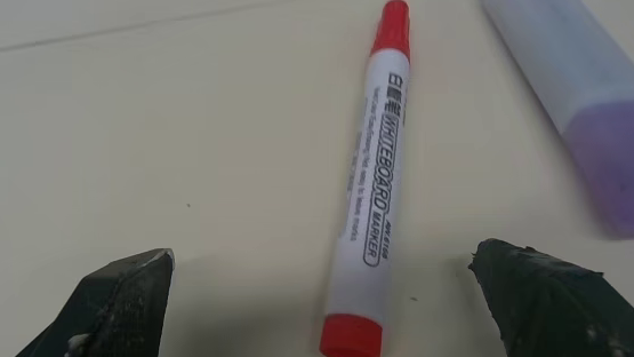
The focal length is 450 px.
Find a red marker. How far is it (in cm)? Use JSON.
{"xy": [370, 228], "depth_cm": 11.2}
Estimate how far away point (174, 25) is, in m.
0.187
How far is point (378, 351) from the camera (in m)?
0.099
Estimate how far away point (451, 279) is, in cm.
11.5
